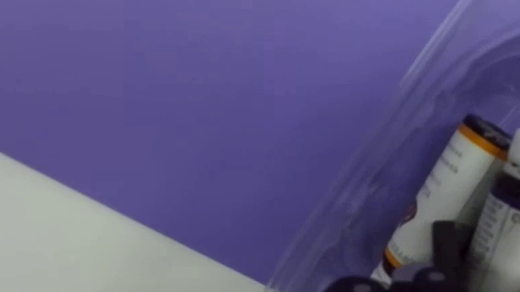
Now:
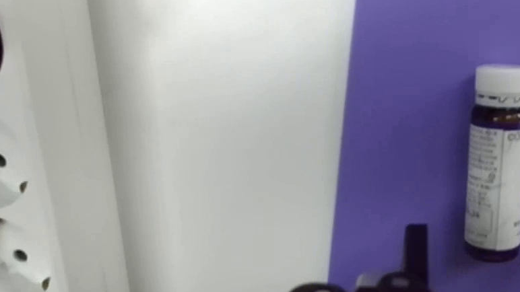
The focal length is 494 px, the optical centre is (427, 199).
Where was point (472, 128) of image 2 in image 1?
moved
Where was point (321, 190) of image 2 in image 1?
out of view
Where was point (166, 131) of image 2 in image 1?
out of view
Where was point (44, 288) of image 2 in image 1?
out of view
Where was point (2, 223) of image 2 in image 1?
out of view
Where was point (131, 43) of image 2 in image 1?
out of view
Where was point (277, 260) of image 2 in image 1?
out of view
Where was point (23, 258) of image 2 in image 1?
out of view
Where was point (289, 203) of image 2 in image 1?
out of view
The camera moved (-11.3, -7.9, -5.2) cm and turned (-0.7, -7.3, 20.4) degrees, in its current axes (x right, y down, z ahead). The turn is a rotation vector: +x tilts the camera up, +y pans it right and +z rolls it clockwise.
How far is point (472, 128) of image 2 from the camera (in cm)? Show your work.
In image 1: it moved, so can't triangulate
Estimated depth ≈ 19.1 cm
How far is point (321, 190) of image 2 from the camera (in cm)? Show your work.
In image 1: out of view, so can't triangulate
Estimated depth ≈ 21.3 cm
